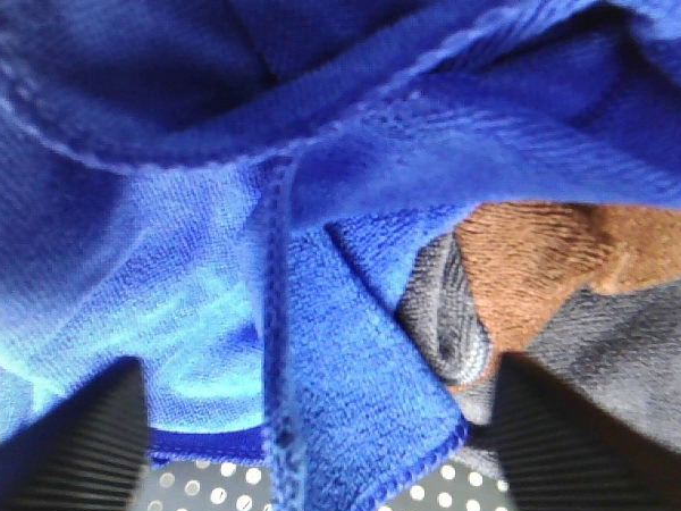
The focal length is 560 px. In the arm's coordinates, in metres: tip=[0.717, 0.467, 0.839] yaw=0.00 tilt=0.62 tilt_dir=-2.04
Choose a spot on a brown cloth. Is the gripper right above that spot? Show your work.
Brown cloth: pixel (570, 256)
Spot straight below the gripper: (317, 395)
Gap right in the picture ≈ 0.046 m
Gap up in the picture ≈ 0.012 m
Picture right, in the arm's axes = (cos(yaw), sin(yaw)) = (cos(0.00), sin(0.00)) = (1.000, 0.000)
Picture up, in the arm's axes = (-sin(yaw), cos(yaw)) = (0.000, 1.000)
Move = gap right × picture right + gap up × picture up = 0.046 × (1.000, 0.000) + 0.012 × (0.000, 1.000) = (0.046, 0.012) m
Goal = tip + move = (0.717, 0.467) + (0.046, 0.012) = (0.763, 0.479) m
Length of the move = √(0.046² + 0.012²) = 0.048 m
Lined up (within 0.02 m)? 0.048 ≥ 0.02, so no
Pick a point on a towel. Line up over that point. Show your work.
Towel: pixel (184, 285)
Spot straight below the gripper: (317, 395)
Gap right in the picture ≈ -0.047 m
Gap up in the picture ≈ -0.018 m (as if seen from straight overhead; perspective puts the point's pixel above the landing spot)
Picture right, in the arm's axes = (cos(yaw), sin(yaw)) = (cos(0.00), sin(0.00)) = (1.000, 0.000)
Picture up, in the arm's axes = (-sin(yaw), cos(yaw)) = (0.000, 1.000)
Move = gap right × picture right + gap up × picture up = -0.047 × (1.000, 0.000) + (-0.018) × (0.000, 1.000) = (-0.047, -0.018) m
Goal = tip + move = (0.717, 0.467) + (-0.047, -0.018) = (0.670, 0.449) m
Length of the move = √((-0.047)² + (-0.018)²) = 0.050 m
Lined up before the move (within 0.02 m)? 0.050 ≥ 0.02, so no
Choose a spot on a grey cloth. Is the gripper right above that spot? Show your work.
Grey cloth: pixel (445, 306)
Spot straight below the gripper: (317, 395)
Gap right in the picture ≈ 0.024 m
Gap up in the picture ≈ -0.014 m (as if seen from straight overhead; perspective puts the point's pixel above the landing spot)
Picture right, in the arm's axes = (cos(yaw), sin(yaw)) = (cos(0.00), sin(0.00)) = (1.000, 0.000)
Picture up, in the arm's axes = (-sin(yaw), cos(yaw)) = (0.000, 1.000)
Move = gap right × picture right + gap up × picture up = 0.024 × (1.000, 0.000) + (-0.014) × (0.000, 1.000) = (0.024, -0.014) m
Goal = tip + move = (0.717, 0.467) + (0.024, -0.014) = (0.741, 0.453) m
Length of the move = √(0.024² + (-0.014)²) = 0.028 m
Lined up (within 0.02 m)? 0.028 ≥ 0.02, so no
